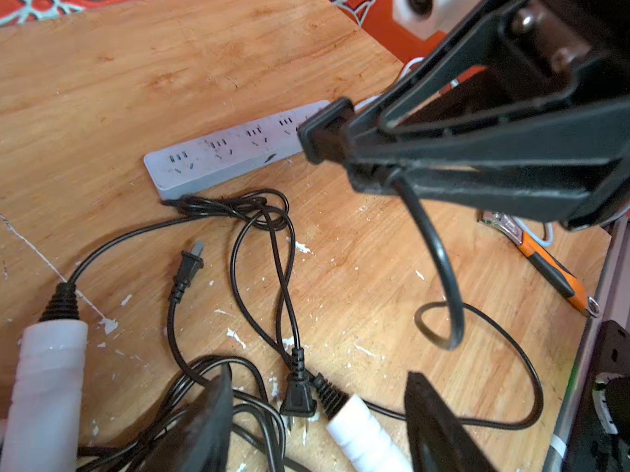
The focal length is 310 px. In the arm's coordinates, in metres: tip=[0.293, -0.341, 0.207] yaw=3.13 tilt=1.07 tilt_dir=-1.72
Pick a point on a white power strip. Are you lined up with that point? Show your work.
White power strip: at (231, 157)
Going straight down, the gripper lands at: (264, 414)
Error right in the picture ≈ -0.054 m
Error up in the picture ≈ 0.216 m
Picture right, in the arm's axes = (cos(yaw), sin(yaw)) = (cos(3.13), sin(3.13)) = (-1.000, 0.012)
Picture up, in the arm's axes = (-sin(yaw), cos(yaw)) = (-0.012, -1.000)
Move = error right · picture right + error up · picture up = -0.054 · (-1.000, 0.012) + 0.216 · (-0.012, -1.000) = (0.051, -0.217) m
New position = tip + move = (0.293, -0.341) + (0.051, -0.217) = (0.344, -0.558) m
Length of the move = √(0.051² + (-0.217)²) = 0.223 m
Lined up (within 0.02 m)? 0.223 ≥ 0.02, so no
